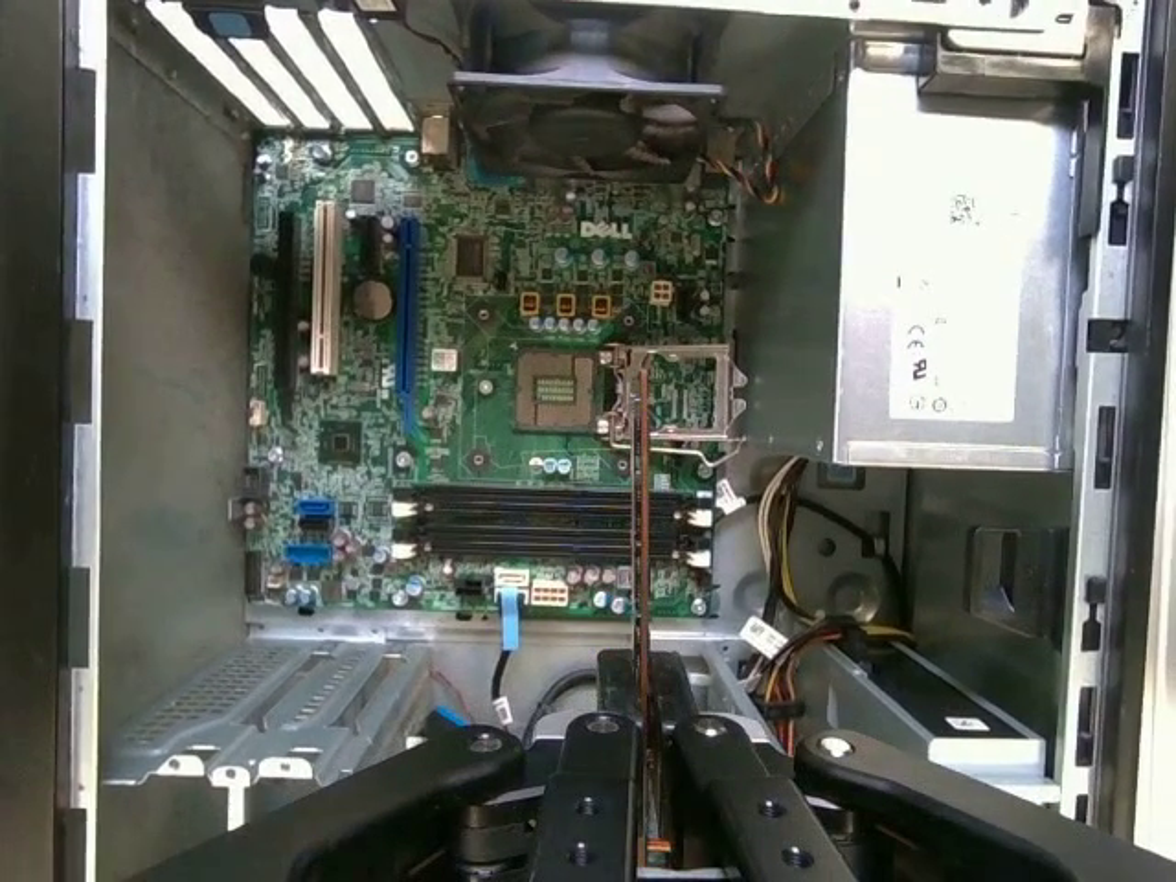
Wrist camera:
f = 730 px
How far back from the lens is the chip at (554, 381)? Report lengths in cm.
about 37.6 centimetres

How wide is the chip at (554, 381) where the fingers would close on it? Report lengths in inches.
about 1.6 inches

